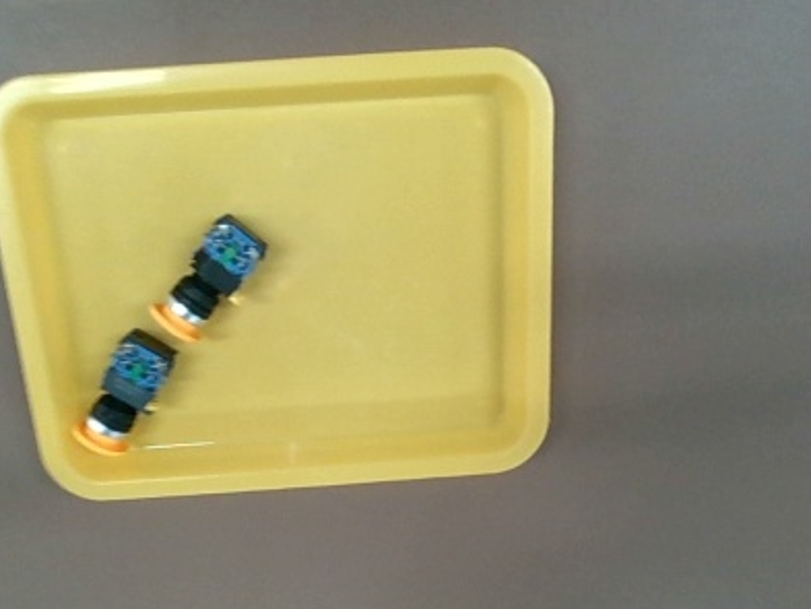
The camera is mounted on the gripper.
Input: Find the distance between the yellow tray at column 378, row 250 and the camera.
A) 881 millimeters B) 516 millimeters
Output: B)
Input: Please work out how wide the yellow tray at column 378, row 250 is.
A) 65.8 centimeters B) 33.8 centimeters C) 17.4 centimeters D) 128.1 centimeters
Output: B)
